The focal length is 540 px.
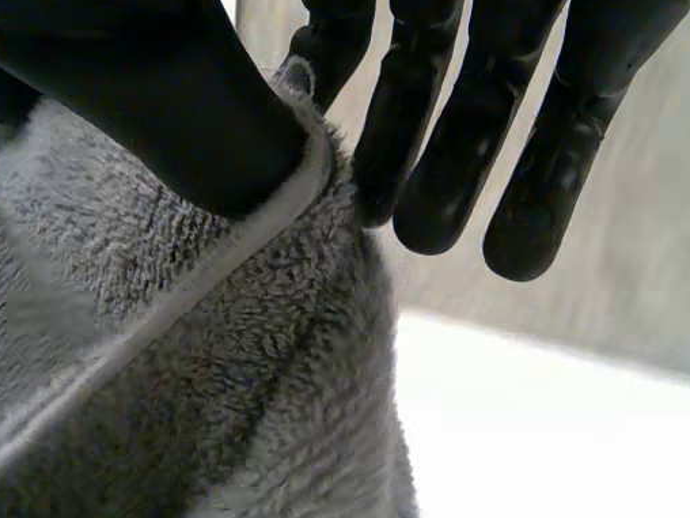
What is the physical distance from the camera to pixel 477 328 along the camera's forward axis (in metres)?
0.678

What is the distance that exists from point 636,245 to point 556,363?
161mm

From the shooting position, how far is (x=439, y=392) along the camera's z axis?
1.654ft

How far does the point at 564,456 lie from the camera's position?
0.404 metres

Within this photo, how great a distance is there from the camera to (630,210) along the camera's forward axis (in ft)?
1.860

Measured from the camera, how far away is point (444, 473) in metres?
0.365

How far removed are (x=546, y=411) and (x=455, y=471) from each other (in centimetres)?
15.9

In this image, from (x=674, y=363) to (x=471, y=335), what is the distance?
0.224 metres

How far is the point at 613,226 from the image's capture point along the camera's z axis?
0.578 meters

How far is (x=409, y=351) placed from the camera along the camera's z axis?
0.611 meters

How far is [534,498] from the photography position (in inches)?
13.57

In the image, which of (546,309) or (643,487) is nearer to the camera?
(643,487)

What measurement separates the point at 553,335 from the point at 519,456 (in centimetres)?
26.1

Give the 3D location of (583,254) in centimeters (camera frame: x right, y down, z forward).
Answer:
(26.8, -0.5, 59.8)

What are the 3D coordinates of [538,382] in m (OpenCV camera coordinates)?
(0.203, 0.130, 0.556)

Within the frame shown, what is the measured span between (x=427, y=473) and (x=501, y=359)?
29.0 cm

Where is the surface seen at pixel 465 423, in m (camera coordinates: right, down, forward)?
(0.100, 0.137, 0.444)

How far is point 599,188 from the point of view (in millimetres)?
582

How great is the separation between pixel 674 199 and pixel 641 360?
17.6cm
